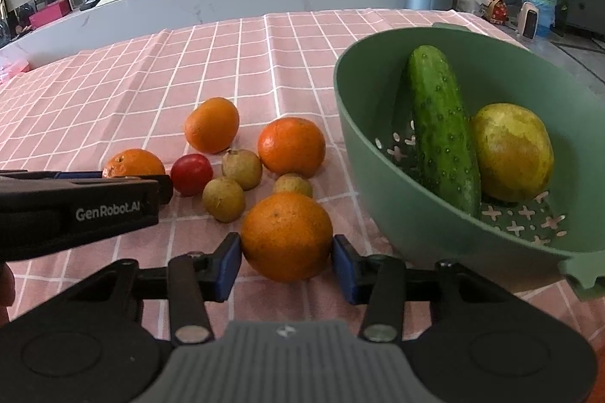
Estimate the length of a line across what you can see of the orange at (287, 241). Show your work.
True size ≈ 4.5 cm
Edges: (282, 192), (292, 281)
Apparent size = √((292 − 282)² + (281 − 192)²) = 90 px
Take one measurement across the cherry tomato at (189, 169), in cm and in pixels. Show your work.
True size ≈ 2.7 cm
Edges: (185, 155), (198, 193)
Apparent size = √((198 − 185)² + (193 − 155)²) = 40 px
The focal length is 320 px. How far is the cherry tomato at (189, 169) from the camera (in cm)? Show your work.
Depth = focal length × true size / apparent size = 320 × 2.7 / 40 = 21.6 cm
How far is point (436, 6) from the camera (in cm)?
126.0
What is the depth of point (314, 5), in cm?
154.5
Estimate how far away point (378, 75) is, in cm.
20.6
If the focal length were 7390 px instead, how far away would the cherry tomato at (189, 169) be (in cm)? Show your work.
Depth = focal length × true size / apparent size = 7390 × 2.7 / 40 = 498.8 cm
